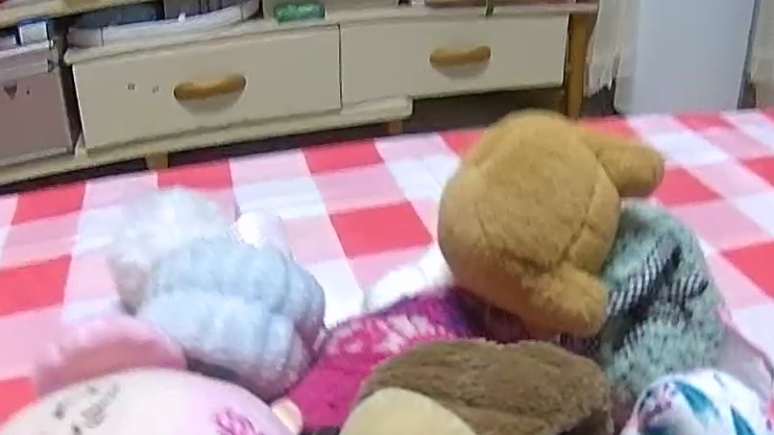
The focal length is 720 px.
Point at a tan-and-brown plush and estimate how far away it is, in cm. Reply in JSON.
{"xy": [530, 203], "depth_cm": 21.9}
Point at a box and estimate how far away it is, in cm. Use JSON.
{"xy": [12, 89], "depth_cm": 108.1}
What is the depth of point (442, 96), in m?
1.526
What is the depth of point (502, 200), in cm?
22.0
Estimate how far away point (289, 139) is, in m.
1.424
